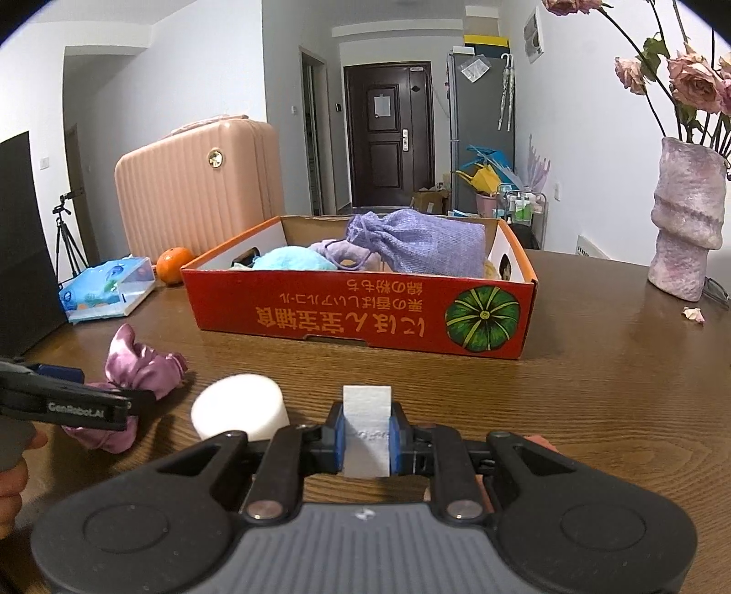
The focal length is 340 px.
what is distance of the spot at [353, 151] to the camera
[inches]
167.5 inches

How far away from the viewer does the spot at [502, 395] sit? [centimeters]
23.2 centimeters

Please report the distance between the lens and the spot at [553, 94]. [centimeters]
129.1 centimeters

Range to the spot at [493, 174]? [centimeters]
218.5 centimeters

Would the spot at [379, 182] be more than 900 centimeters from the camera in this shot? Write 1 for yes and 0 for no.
0

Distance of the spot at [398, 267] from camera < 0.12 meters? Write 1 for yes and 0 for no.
0

